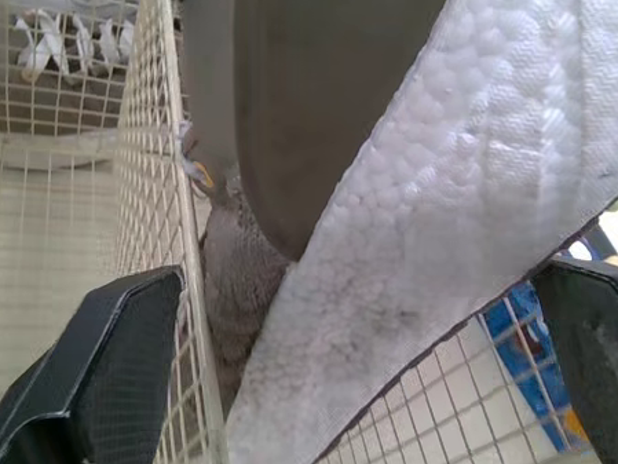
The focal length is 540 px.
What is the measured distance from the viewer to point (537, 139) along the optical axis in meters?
0.07

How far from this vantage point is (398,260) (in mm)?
81

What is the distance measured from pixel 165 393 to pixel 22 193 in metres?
0.30

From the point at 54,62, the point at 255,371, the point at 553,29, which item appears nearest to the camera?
the point at 553,29

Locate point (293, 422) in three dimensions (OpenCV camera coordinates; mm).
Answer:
(-3, 40, 112)

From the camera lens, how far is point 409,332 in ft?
0.30

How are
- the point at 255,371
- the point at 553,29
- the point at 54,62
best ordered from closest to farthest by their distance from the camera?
the point at 553,29 < the point at 255,371 < the point at 54,62

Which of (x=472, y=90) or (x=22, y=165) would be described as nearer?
(x=472, y=90)

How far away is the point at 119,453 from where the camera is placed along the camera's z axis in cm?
7.0

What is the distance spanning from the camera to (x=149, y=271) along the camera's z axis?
9.5 centimetres

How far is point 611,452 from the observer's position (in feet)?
0.24

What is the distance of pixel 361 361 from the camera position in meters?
0.10

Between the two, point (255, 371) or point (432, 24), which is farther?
point (255, 371)

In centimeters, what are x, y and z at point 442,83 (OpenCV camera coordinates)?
(1.7, -1.9, 6.9)

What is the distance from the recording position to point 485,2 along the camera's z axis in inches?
2.56

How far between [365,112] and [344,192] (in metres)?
0.01

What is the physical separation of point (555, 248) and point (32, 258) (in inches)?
12.36

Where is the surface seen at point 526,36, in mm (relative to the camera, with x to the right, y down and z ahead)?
(26, -24, 66)

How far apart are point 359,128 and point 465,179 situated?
1.6 cm

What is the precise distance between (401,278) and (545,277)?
2.9 cm

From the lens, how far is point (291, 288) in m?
0.09

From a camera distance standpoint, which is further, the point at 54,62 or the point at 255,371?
the point at 54,62
